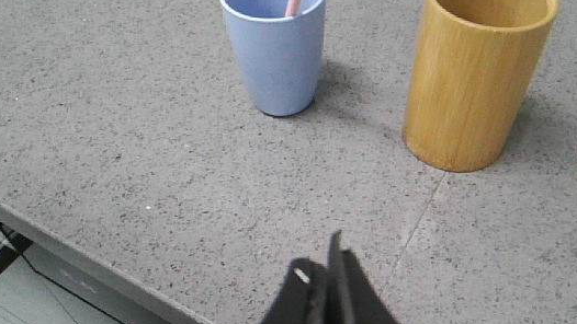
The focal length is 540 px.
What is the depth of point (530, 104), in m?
0.46
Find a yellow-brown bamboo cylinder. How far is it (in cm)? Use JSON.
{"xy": [489, 11], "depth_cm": 38.3}
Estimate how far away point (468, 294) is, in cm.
34.4
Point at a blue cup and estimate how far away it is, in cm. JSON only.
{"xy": [278, 49], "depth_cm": 38.6}
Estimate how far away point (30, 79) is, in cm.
49.3
